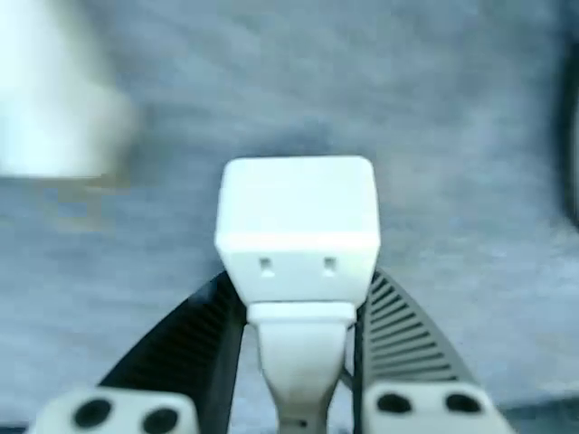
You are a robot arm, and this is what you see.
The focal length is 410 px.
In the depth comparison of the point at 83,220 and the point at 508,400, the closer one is the point at 83,220.
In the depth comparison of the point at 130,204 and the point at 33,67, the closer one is the point at 33,67.
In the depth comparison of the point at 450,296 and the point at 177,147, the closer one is the point at 177,147.
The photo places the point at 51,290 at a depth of 0.123 m.
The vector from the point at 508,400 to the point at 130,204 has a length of 0.197 m.
